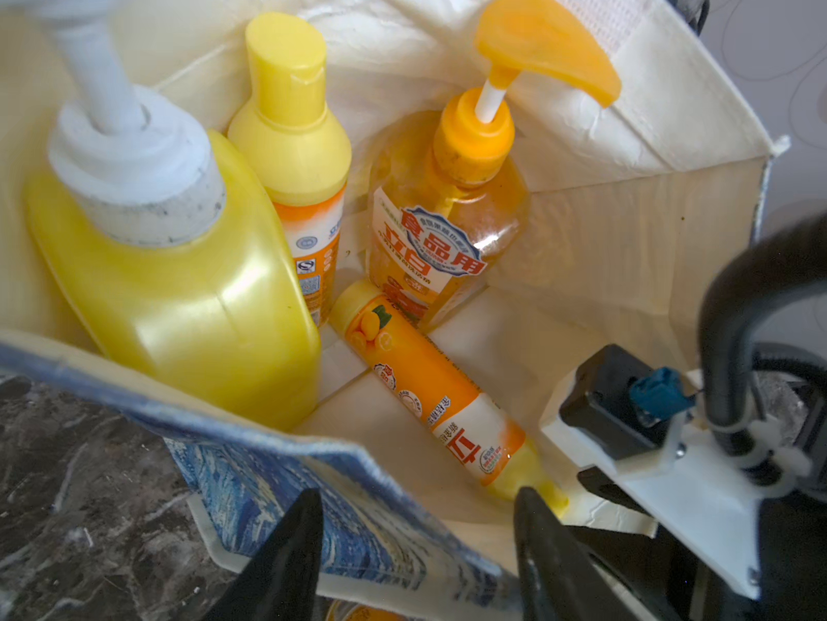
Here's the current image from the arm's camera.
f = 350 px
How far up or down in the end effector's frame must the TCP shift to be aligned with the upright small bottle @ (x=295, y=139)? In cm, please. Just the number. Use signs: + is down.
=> -8
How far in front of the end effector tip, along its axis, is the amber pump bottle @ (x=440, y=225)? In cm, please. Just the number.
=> 14
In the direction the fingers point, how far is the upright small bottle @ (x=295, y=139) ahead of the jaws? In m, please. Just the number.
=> 0.09
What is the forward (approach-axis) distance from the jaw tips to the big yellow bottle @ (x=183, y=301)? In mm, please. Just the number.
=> 40
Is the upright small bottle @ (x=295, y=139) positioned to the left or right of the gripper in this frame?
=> left
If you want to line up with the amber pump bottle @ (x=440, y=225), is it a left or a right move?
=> right
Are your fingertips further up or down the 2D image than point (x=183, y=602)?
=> up
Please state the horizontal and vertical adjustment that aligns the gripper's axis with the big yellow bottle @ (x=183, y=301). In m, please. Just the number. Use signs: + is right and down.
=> [-0.08, -0.04]
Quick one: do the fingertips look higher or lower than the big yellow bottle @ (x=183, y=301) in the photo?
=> lower
